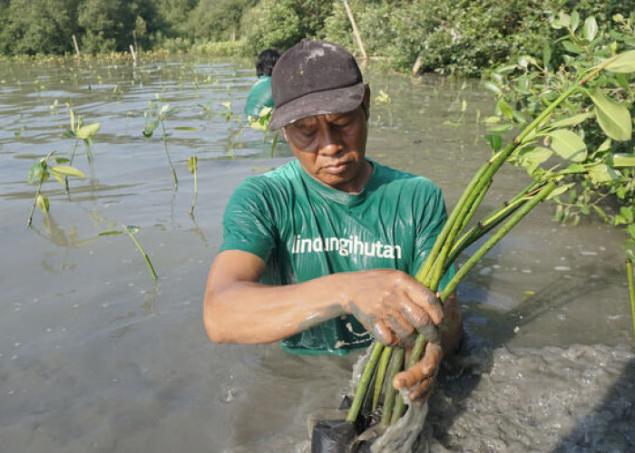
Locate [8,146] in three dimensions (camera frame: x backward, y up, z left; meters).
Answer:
(-7.37, 1.16, 4.46)

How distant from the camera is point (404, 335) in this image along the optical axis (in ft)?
4.60

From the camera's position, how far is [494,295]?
332 centimetres

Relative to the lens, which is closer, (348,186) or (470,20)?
(348,186)

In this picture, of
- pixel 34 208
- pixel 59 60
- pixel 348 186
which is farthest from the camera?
pixel 59 60

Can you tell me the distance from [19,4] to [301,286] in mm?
49659

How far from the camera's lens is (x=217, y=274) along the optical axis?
1799 millimetres

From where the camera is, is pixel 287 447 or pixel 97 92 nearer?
pixel 287 447

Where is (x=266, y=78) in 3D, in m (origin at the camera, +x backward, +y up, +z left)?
(-7.21, 2.10, 0.72)

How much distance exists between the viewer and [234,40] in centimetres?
4375

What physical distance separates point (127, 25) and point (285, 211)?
50561 millimetres

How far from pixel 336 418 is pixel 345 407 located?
10cm

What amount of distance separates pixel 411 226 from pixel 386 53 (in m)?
15.0

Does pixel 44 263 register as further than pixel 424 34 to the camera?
No

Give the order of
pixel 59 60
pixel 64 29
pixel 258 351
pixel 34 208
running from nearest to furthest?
pixel 258 351 < pixel 34 208 < pixel 59 60 < pixel 64 29

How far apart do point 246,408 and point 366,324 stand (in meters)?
1.20

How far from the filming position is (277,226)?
2.21 metres

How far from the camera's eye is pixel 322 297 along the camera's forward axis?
1464 mm

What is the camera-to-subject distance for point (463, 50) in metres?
12.6

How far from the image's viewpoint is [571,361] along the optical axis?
2215 mm

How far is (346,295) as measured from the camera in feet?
4.67

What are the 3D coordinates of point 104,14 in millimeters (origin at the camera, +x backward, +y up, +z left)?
(-42781, 17820, 17820)

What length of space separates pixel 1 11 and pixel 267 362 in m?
49.8
